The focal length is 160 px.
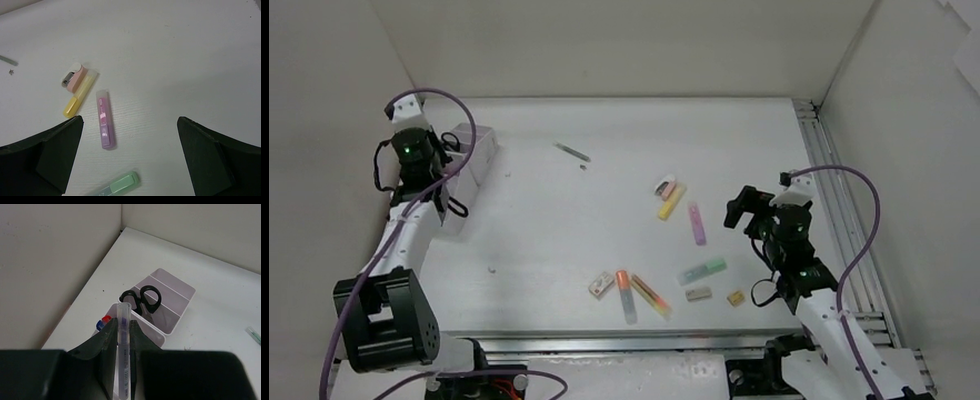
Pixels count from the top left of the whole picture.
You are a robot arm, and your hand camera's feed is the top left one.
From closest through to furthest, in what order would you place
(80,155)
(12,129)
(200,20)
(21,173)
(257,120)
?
1. (21,173)
2. (257,120)
3. (80,155)
4. (200,20)
5. (12,129)

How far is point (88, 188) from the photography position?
28.1 cm

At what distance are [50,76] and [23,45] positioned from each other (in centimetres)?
17.3

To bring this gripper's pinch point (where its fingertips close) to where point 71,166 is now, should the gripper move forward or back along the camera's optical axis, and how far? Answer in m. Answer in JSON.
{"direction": "back", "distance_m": 0.024}

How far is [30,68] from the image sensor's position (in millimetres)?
429

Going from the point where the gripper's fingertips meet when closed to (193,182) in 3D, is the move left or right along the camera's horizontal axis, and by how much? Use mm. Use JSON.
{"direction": "right", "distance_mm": 45}

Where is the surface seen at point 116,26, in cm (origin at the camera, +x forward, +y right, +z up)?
(39.7, -3.2, 17.5)

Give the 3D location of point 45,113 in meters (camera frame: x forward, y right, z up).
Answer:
(0.363, -0.189, -0.035)

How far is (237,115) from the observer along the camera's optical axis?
25.7 centimetres

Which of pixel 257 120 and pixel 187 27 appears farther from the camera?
pixel 187 27

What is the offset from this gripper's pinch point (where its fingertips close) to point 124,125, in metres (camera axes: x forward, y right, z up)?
(0.154, -0.008, -0.033)

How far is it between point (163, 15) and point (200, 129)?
0.340 meters

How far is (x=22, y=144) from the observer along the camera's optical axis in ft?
0.267

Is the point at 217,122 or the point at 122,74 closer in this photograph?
the point at 217,122

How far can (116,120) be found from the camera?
1.017 feet

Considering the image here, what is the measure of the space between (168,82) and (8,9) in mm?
615

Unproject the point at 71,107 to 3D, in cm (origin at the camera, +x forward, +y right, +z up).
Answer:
(33.1, -11.9, -2.2)

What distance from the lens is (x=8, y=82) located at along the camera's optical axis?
43.4cm

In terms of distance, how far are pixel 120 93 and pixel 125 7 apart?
0.238m

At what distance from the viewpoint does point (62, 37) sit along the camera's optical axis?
1.434 ft

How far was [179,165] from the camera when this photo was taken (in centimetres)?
25.5

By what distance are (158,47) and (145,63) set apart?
1.75 inches

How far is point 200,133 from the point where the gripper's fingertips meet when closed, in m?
0.067

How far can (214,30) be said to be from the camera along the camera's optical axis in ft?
1.052

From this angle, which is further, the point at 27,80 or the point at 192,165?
the point at 27,80

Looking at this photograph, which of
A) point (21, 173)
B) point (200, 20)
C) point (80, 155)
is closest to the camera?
point (21, 173)

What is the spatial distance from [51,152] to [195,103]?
0.250 m
